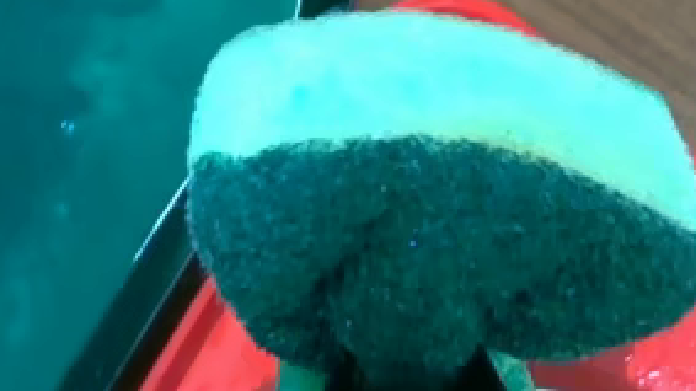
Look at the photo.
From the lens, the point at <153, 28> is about 27 cm away.
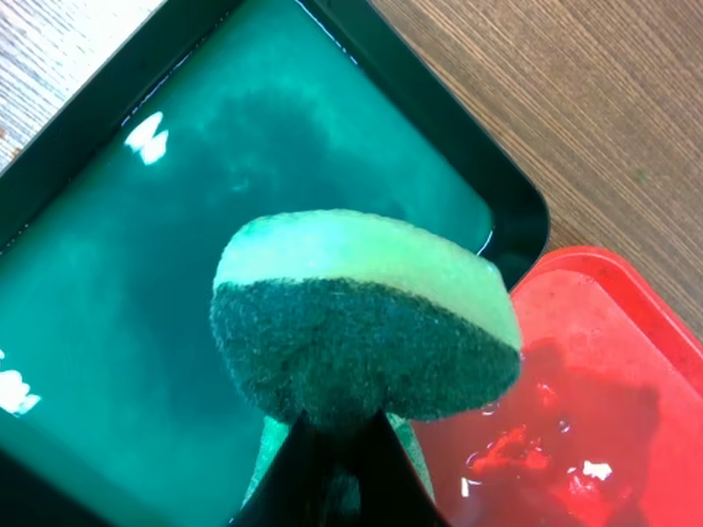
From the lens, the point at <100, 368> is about 23 cm away.
